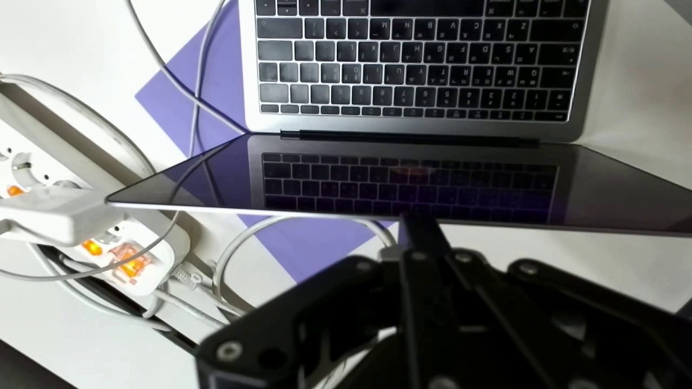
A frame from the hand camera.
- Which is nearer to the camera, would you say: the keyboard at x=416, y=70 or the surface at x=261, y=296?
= keyboard at x=416, y=70
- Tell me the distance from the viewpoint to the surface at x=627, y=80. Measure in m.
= 0.342
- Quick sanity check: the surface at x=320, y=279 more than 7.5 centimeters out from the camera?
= yes
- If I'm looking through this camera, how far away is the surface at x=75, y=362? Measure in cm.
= 51.0
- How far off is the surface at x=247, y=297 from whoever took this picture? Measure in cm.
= 45.4
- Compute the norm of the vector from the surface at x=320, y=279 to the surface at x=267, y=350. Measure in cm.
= 3.0
